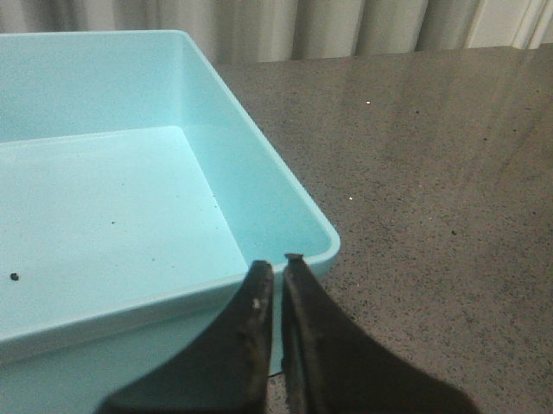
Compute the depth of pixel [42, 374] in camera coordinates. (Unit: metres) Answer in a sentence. Along the camera's viewing axis, pixel [42, 374] is 0.160 metres out.
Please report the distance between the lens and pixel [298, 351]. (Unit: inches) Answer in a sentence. Along the camera's viewing axis, pixel [298, 351] is 3.0 inches out.
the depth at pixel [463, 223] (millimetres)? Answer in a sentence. Pixel [463, 223] has a depth from the camera of 389 millimetres.
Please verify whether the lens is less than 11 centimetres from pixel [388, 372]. yes
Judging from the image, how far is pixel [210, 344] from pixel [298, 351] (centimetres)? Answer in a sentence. The distance from pixel [210, 344] to pixel [298, 351] is 1.7 centimetres.
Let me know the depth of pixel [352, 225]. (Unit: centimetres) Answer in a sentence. Pixel [352, 225] has a depth from the camera of 36.7 centimetres.
